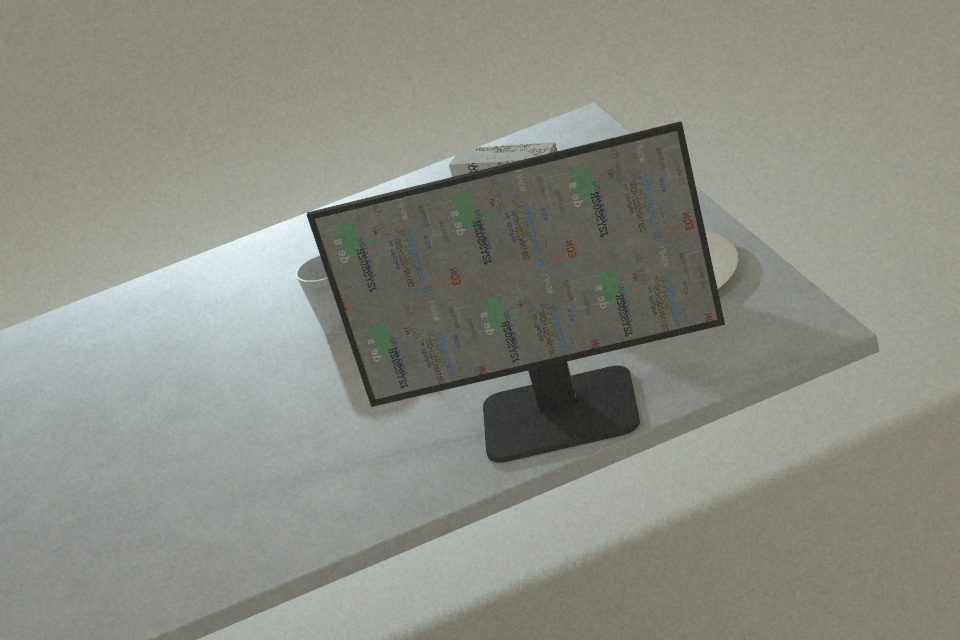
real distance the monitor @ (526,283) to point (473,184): 0.17 m
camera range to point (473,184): 2.42 m
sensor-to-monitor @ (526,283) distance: 2.50 m
